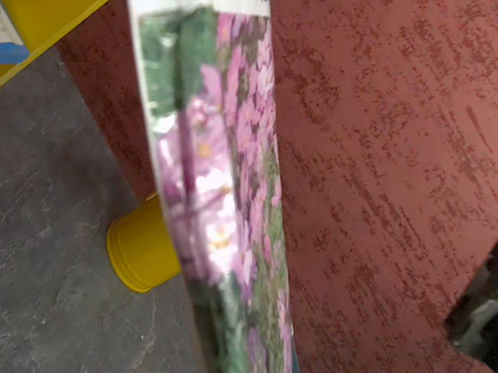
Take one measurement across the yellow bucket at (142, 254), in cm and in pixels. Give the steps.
True size ≈ 8.8 cm
Edge pixels: (129, 213), (152, 288)
Apparent size = sqrt((152 - 129)^2 + (288 - 213)^2) = 78 px
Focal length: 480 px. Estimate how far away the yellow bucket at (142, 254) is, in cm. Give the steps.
Depth = focal length * true size / apparent size = 480 * 8.8 / 78 = 54.2 cm
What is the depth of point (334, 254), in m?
0.698
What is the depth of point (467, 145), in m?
0.632
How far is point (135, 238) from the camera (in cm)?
55.9
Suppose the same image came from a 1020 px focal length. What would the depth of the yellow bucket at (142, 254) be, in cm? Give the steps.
Depth = focal length * true size / apparent size = 1020 * 8.8 / 78 = 115.1 cm
